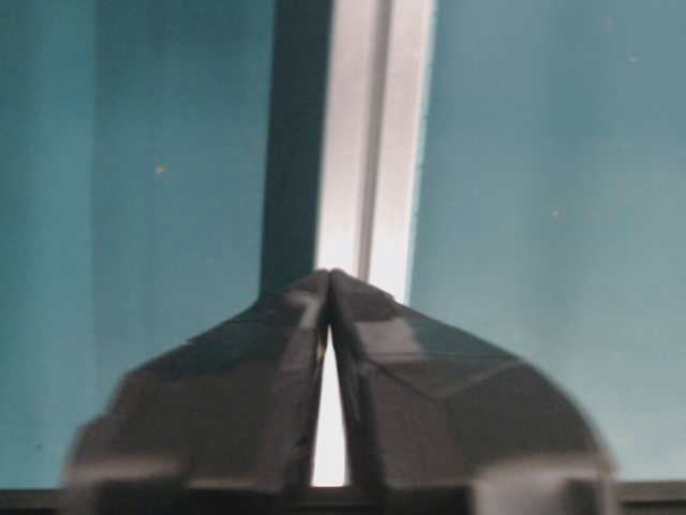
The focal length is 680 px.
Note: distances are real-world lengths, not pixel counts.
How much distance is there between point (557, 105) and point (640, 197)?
0.162ft

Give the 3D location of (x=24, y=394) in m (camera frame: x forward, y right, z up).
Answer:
(0.276, -0.124, -0.057)

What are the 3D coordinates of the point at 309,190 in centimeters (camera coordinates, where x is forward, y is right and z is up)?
(26.5, -0.8, 2.4)

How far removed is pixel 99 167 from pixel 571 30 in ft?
0.615

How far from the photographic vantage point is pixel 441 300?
27.6cm

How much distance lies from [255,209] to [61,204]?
0.245 feet

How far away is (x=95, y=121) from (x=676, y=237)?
0.759ft

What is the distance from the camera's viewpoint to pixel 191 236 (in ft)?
0.878

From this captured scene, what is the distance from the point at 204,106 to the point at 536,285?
0.149 metres

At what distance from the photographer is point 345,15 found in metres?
0.243

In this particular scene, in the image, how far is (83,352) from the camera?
0.274 meters

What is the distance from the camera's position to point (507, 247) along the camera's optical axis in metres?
0.273

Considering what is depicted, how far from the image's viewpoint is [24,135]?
10.16 inches

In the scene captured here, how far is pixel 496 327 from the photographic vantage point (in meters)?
0.278

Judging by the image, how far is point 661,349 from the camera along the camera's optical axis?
0.280 metres

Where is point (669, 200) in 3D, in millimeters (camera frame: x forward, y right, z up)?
(268, 134, 21)

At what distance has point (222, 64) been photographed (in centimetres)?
25.6

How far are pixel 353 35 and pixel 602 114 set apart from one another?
0.102 metres
